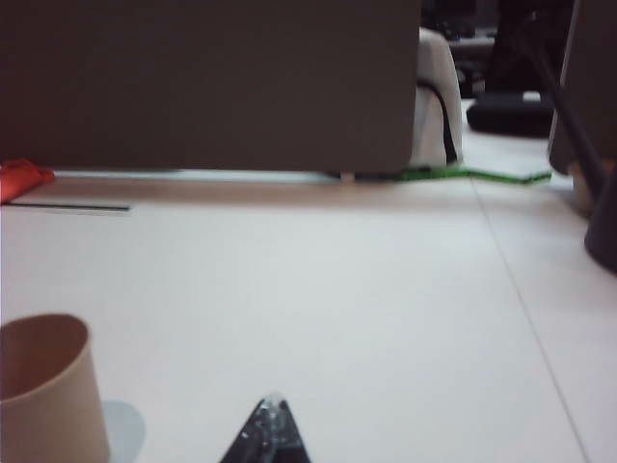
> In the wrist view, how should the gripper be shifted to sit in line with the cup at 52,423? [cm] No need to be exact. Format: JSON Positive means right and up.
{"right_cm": -14, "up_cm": -14}
